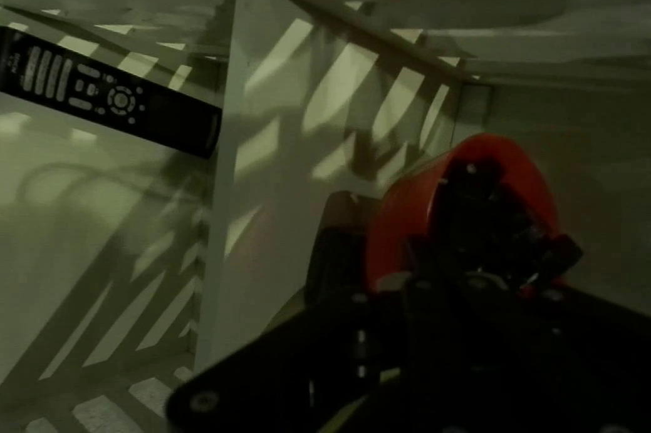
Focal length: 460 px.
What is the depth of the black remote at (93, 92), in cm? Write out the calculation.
Real size ~ 5.3 cm
Edges: (85, 119), (104, 63)
Size in pixels = sqrt((104 - 85)**2 + (119 - 63)**2) = 59 px
Depth = focal length * real size / size in pixels = 460 * 5.3 / 59 = 41.3 cm
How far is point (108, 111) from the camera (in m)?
0.426
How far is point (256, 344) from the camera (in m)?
0.102
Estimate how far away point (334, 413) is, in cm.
11.2
